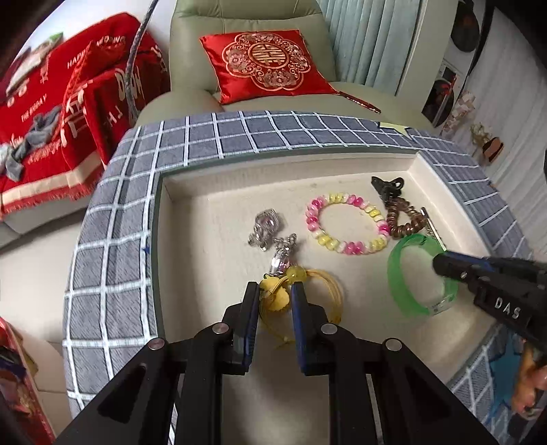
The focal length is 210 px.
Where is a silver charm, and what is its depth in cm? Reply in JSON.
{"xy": [266, 221], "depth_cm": 15.4}
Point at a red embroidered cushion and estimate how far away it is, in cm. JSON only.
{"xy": [255, 64], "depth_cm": 51.9}
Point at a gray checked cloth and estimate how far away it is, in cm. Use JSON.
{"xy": [109, 320], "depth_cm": 10.8}
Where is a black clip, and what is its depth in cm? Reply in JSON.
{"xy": [388, 190], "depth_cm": 17.8}
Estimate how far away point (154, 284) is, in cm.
9.7
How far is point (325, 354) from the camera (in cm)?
6.9
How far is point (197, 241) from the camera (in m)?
0.15
